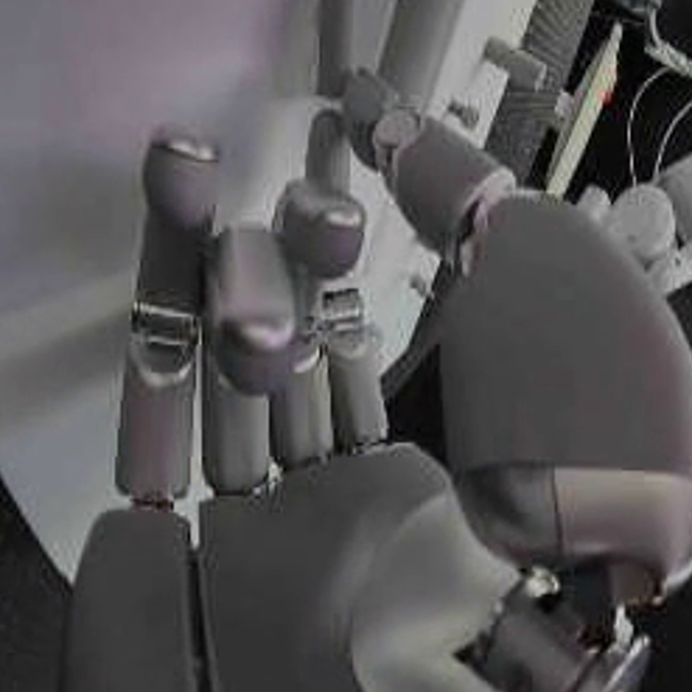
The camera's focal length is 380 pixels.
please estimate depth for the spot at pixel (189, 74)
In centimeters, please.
9.1cm
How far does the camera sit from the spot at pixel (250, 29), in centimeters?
9.6cm
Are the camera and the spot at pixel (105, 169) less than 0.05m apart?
no
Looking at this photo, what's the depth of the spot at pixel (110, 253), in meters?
0.105m
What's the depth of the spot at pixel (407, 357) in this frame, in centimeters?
50.6cm
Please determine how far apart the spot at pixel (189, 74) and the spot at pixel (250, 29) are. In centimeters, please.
2.3cm
